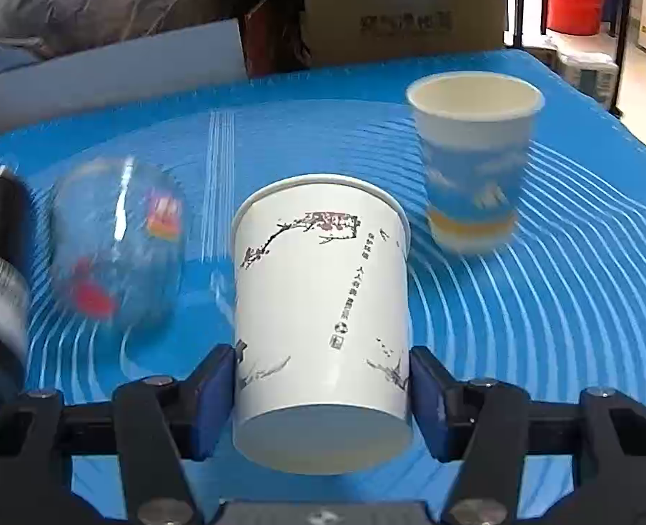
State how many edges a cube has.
A cube has 12 edges.

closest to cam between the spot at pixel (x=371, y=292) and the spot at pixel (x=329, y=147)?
the spot at pixel (x=371, y=292)

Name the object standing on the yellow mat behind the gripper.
The mat is blue, not yellow; a paper cup stands there.

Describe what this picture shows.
A gripper is positioned around a paper cup above a blue surface with white lines, with another paper cup and a clear container nearby.

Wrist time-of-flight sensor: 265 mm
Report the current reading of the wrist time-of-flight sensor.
The wrist time-of-flight sensor reads 265 mm.

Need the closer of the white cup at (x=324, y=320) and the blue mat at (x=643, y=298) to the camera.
the white cup

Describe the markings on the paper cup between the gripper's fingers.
It has a dark branch with reddish blossoms and a vertical line of small characters.

